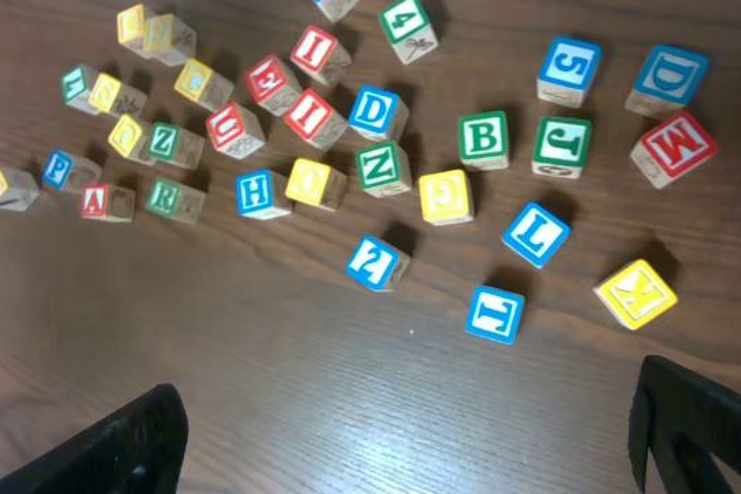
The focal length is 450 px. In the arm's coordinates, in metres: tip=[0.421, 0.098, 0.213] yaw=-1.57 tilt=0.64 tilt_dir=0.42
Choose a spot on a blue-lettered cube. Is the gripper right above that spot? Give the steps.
Blue-lettered cube: at (538, 232)
Spot straight below the gripper: (491, 343)
Offset right in the picture: about 0.033 m
Offset up in the picture: about 0.069 m
Picture right, in the arm's axes = (cos(yaw), sin(yaw)) = (cos(-1.57), sin(-1.57)) = (0.001, -1.000)
Picture up, in the arm's axes = (-sin(yaw), cos(yaw)) = (1.000, 0.001)
Move = offset right * picture right + offset up * picture up = 0.033 * (0.001, -1.000) + 0.069 * (1.000, 0.001) = (0.069, -0.033) m
Goal = tip + move = (0.421, 0.098) + (0.069, -0.033) = (0.490, 0.065) m
Length of the move = sqrt(0.069^2 + (-0.033)^2) = 0.076 m
Lined up (within 0.02 m)? 0.076 >= 0.02, so no
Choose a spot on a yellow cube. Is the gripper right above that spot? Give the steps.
Yellow cube: at (446, 192)
Spot straight below the gripper: (491, 343)
Offset right in the picture: about -0.023 m
Offset up in the picture: about 0.098 m
Picture right, in the arm's axes = (cos(yaw), sin(yaw)) = (cos(-1.57), sin(-1.57)) = (0.001, -1.000)
Picture up, in the arm's axes = (-sin(yaw), cos(yaw)) = (1.000, 0.001)
Move = offset right * picture right + offset up * picture up = -0.023 * (0.001, -1.000) + 0.098 * (1.000, 0.001) = (0.098, 0.023) m
Goal = tip + move = (0.421, 0.098) + (0.098, 0.023) = (0.519, 0.121) m
Length of the move = sqrt(0.098^2 + 0.023^2) = 0.101 m
Lined up (within 0.02 m)? 0.101 >= 0.02, so no
